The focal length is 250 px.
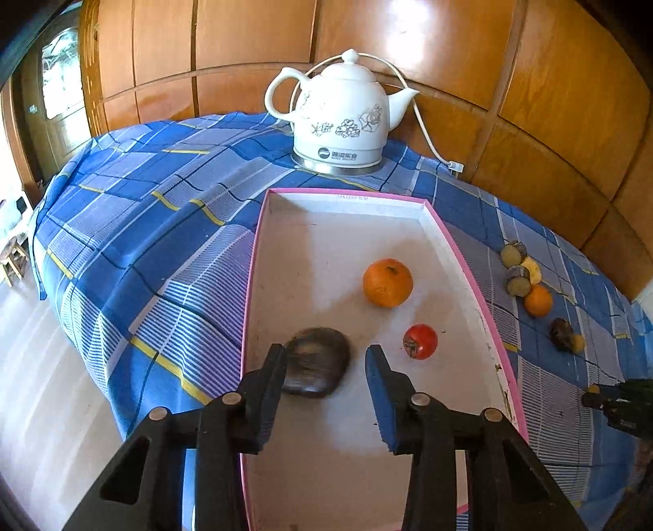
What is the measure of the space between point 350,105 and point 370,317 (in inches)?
10.97

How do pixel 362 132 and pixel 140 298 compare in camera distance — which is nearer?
pixel 140 298

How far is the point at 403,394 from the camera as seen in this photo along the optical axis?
8.0 centimetres

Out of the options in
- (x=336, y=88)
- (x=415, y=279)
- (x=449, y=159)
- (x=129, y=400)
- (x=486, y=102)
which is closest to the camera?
(x=129, y=400)

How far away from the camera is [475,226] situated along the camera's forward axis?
0.317 meters

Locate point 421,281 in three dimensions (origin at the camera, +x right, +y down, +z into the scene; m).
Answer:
(0.093, -0.003, 0.229)

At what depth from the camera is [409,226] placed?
0.280 m

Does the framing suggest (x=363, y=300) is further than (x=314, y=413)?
Yes

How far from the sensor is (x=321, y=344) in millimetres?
147

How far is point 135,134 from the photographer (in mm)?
461

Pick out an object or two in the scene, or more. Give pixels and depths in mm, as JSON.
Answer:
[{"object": "small red fruit", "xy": [420, 341], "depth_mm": 162}, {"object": "pink-rimmed white tray", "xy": [346, 440], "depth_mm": 137}, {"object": "dark brown round fruit", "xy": [316, 364], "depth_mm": 139}, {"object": "white kettle", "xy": [342, 118], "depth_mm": 286}]

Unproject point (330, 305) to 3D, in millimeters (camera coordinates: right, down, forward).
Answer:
(5, 17, 202)

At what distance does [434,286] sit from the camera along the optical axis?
226 millimetres

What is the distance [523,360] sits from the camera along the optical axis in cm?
18.8

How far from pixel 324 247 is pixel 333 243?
0.44 inches

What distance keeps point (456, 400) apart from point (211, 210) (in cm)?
30.7

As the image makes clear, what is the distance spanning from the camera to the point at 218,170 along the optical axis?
32.3 centimetres

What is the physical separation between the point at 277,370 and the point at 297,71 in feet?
1.306
